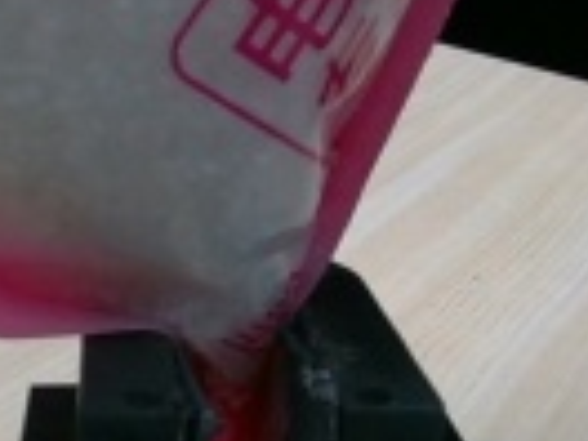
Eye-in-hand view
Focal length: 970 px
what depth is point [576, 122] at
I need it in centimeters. 32.5 cm
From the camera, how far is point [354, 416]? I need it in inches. 3.0 in
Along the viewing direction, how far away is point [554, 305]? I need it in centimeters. 23.7 cm
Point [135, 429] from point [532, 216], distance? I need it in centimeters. 21.2 cm
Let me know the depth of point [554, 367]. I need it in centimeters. 21.7 cm
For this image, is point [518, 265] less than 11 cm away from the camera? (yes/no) No
